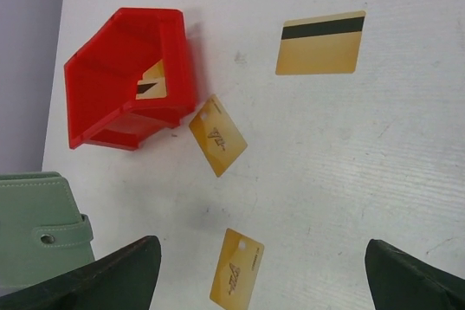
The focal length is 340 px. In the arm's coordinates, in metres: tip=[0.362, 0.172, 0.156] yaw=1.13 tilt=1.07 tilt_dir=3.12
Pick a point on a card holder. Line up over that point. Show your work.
Card holder: at (42, 235)
Going straight down, the gripper lands at: (379, 234)
Error right in the image ≈ -0.209 m
Error up in the image ≈ -0.002 m
Image right, in the arm's axes = (cos(yaw), sin(yaw)) = (cos(1.13), sin(1.13)) = (0.427, 0.904)
Image up, in the arm's axes = (-sin(yaw), cos(yaw)) = (-0.904, 0.427)
Move = error right × image right + error up × image up = -0.209 × (0.427, 0.904) + (-0.002) × (-0.904, 0.427) = (-0.087, -0.190) m
Goal = tip + move = (0.362, 0.172) + (-0.087, -0.190) = (0.275, -0.018) m
Length of the move = √((-0.087)² + (-0.190)²) = 0.209 m
Lined up to begin with (within 0.02 m)? 0.209 ≥ 0.02, so no
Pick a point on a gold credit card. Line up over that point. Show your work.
Gold credit card: at (318, 46)
Going straight down, the gripper lands at: (379, 234)
Error right in the image ≈ -0.053 m
Error up in the image ≈ 0.173 m
Image right, in the arm's axes = (cos(yaw), sin(yaw)) = (cos(1.13), sin(1.13)) = (0.427, 0.904)
Image up, in the arm's axes = (-sin(yaw), cos(yaw)) = (-0.904, 0.427)
Move = error right × image right + error up × image up = -0.053 × (0.427, 0.904) + 0.173 × (-0.904, 0.427) = (-0.179, 0.026) m
Goal = tip + move = (0.362, 0.172) + (-0.179, 0.026) = (0.183, 0.198) m
Length of the move = √((-0.179)² + 0.026²) = 0.181 m
Lined up to begin with (within 0.02 m)? 0.181 ≥ 0.02, so no
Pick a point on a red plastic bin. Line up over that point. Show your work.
Red plastic bin: at (127, 33)
Going straight down, the gripper lands at: (379, 234)
Error right in the image ≈ -0.274 m
Error up in the image ≈ 0.232 m
Image right, in the arm's axes = (cos(yaw), sin(yaw)) = (cos(1.13), sin(1.13)) = (0.427, 0.904)
Image up, in the arm's axes = (-sin(yaw), cos(yaw)) = (-0.904, 0.427)
Move = error right × image right + error up × image up = -0.274 × (0.427, 0.904) + 0.232 × (-0.904, 0.427) = (-0.327, -0.149) m
Goal = tip + move = (0.362, 0.172) + (-0.327, -0.149) = (0.035, 0.023) m
Length of the move = √((-0.327)² + (-0.149)²) = 0.359 m
Lined up to begin with (within 0.02 m)? 0.359 ≥ 0.02, so no
